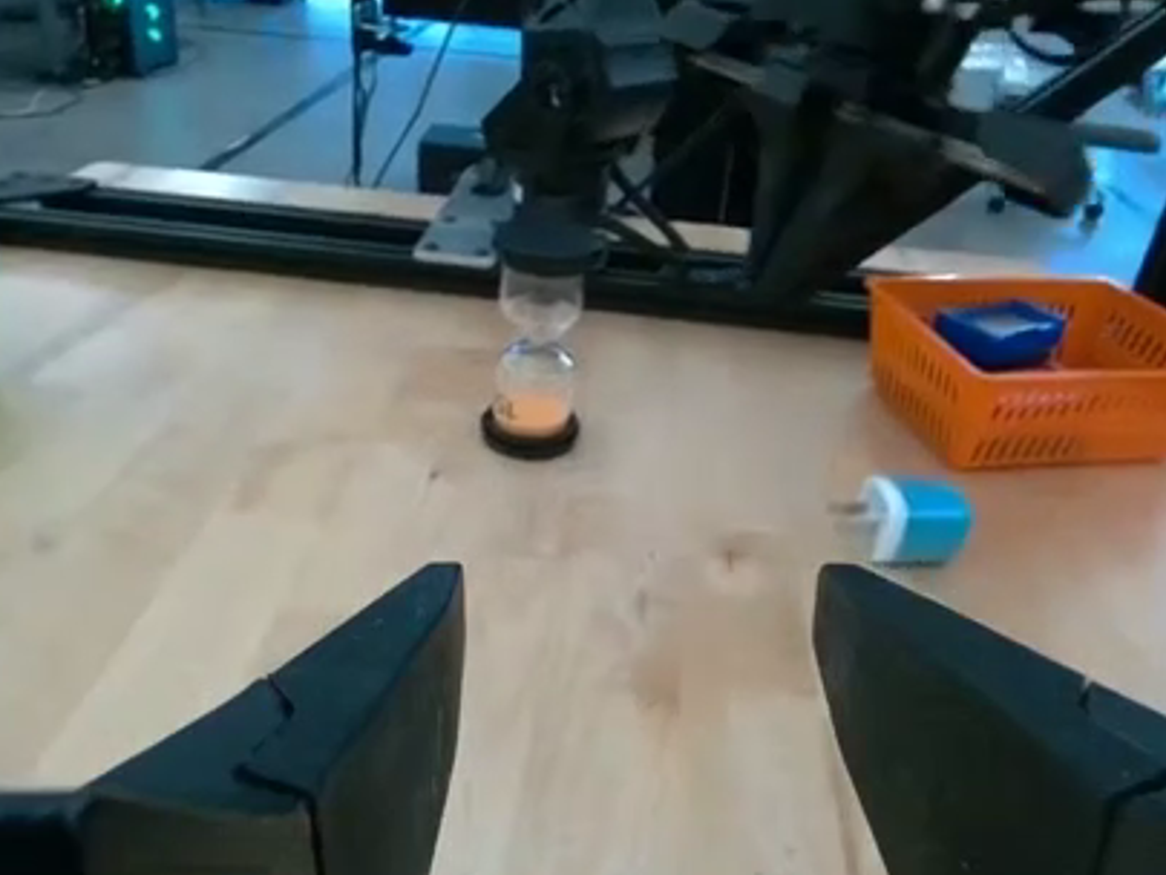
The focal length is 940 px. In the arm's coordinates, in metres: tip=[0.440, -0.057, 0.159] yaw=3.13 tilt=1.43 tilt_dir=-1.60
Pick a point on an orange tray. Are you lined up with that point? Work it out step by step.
Orange tray: pixel (1141, 375)
Spot straight below the gripper: below the image
Offset right in the image ≈ 0.257 m
Offset up in the image ≈ 0.283 m
Image right, in the arm's axes = (cos(yaw), sin(yaw)) = (cos(3.13), sin(3.13)) = (-1.000, 0.012)
Image up, in the arm's axes = (-sin(yaw), cos(yaw)) = (-0.012, -1.000)
Move = offset right × image right + offset up × image up = 0.257 × (-1.000, 0.012) + 0.283 × (-0.012, -1.000) = (-0.260, -0.280) m
Target = tip + move = (0.440, -0.057) + (-0.260, -0.280) = (0.180, -0.337) m
Distance to move = √((-0.260)² + (-0.280)²) = 0.382 m
Lined up (within 0.02 m)? 0.382 ≥ 0.02, so no
